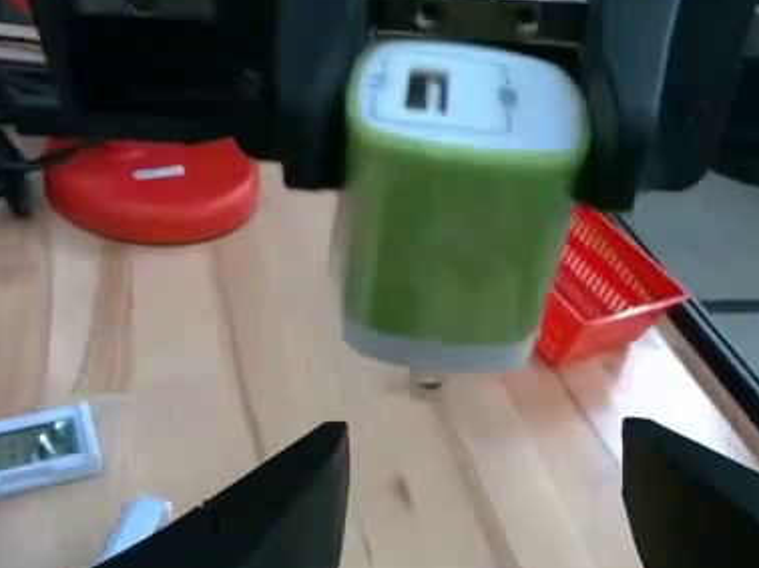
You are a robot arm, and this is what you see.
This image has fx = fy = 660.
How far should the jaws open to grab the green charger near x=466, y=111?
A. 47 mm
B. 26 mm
B.
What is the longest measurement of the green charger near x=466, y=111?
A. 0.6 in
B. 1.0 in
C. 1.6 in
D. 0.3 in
C.
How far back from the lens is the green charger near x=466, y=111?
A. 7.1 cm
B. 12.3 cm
A.
